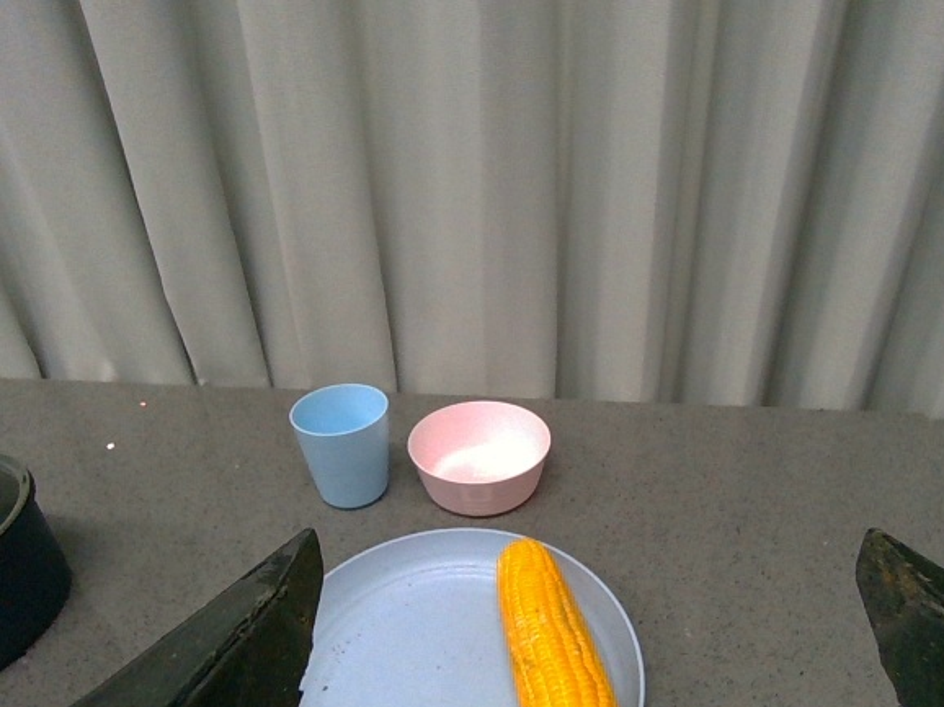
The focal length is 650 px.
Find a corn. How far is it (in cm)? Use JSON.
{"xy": [567, 702], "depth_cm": 33.4}
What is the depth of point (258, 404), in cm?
68.9
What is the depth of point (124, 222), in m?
0.625
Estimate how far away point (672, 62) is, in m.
0.525
